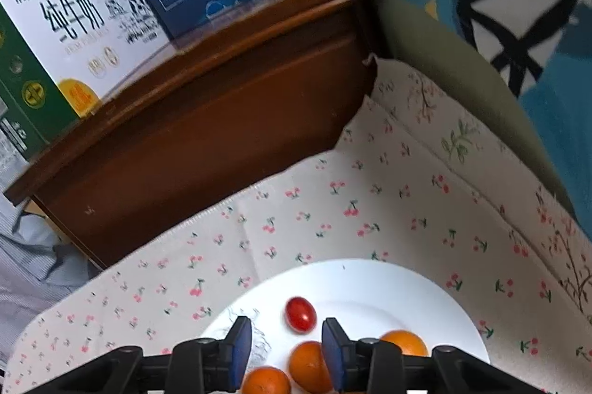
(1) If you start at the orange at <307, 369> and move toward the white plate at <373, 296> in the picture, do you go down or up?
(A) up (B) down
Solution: A
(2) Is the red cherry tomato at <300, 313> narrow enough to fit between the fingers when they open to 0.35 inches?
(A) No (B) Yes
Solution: A
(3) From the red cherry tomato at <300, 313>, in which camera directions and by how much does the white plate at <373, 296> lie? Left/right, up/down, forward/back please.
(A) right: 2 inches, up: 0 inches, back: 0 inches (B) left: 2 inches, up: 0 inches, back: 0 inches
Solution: A
